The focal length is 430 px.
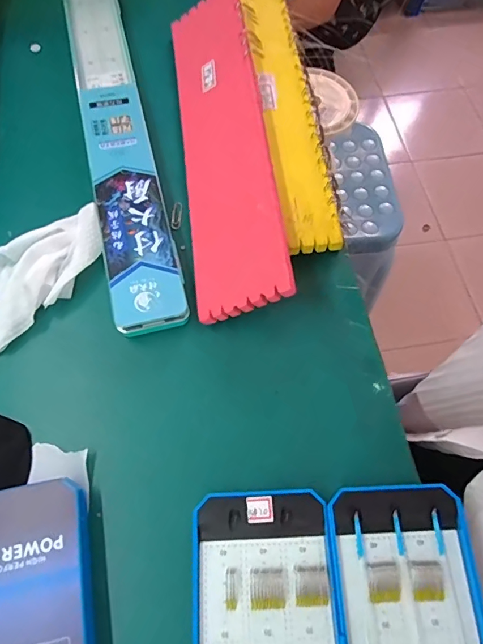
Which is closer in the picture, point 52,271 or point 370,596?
point 370,596

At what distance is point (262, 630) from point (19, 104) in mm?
494

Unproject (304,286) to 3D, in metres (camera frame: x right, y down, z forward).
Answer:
(0.053, -0.031, 0.364)

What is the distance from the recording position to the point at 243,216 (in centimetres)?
34.1

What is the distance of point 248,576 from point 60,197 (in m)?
0.329

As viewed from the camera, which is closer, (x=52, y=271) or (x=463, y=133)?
(x=52, y=271)

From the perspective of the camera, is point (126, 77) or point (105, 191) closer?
point (105, 191)

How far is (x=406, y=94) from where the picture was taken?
1.612 metres

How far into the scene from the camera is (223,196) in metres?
0.360

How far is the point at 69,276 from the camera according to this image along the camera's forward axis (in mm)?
340

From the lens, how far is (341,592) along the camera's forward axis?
0.276 meters

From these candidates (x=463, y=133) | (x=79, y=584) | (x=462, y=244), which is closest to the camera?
(x=79, y=584)

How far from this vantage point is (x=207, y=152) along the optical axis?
1.266 ft

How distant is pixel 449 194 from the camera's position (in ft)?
4.722

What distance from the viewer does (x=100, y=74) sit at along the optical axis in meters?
0.446

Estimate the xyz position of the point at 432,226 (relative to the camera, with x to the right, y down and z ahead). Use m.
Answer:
(0.602, -0.303, 1.356)

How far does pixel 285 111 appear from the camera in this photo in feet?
1.316

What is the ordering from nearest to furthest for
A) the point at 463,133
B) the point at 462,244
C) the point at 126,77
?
the point at 126,77 → the point at 462,244 → the point at 463,133

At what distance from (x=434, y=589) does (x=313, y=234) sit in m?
0.258

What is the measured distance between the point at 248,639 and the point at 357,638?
0.214 feet

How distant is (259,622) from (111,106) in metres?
0.432

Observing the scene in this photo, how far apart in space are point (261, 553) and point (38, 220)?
0.315 meters

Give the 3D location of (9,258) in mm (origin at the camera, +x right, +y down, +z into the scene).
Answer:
(-189, -52, 350)
